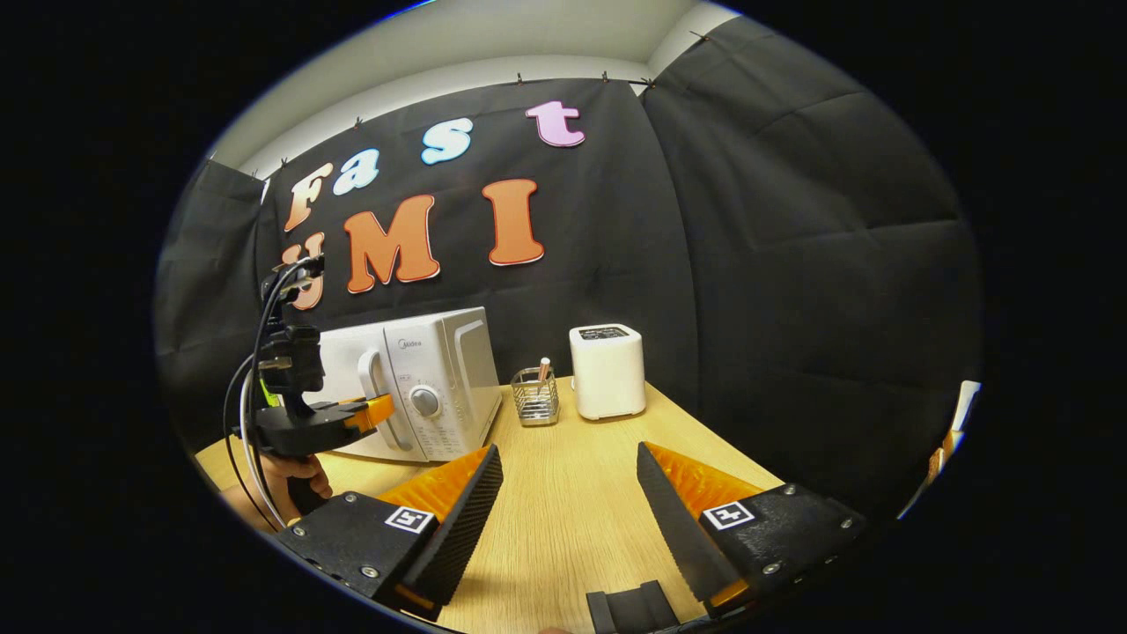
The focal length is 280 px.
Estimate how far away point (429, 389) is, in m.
0.314
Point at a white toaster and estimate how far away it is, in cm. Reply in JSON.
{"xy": [608, 368], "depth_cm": 42.2}
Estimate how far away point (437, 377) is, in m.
0.314
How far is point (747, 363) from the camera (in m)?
0.604
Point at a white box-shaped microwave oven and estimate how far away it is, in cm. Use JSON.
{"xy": [416, 357], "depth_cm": 31.0}
